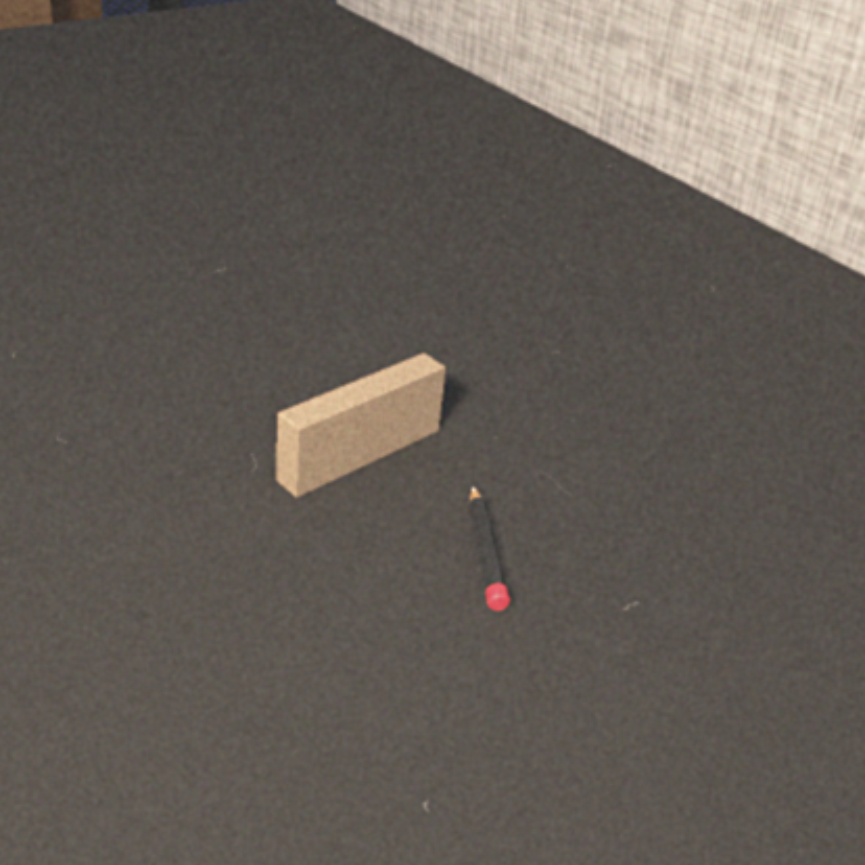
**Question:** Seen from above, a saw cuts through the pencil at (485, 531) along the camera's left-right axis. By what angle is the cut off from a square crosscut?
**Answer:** 10°

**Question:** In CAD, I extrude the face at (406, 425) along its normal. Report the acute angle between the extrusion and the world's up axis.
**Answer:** 90°

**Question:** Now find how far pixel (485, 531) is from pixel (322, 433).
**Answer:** 0.10 metres

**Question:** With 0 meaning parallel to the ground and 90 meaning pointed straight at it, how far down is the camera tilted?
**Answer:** 36°

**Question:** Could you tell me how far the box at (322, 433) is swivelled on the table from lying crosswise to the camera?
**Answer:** 42°

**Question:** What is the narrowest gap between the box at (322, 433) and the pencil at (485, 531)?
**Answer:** 0.06 metres

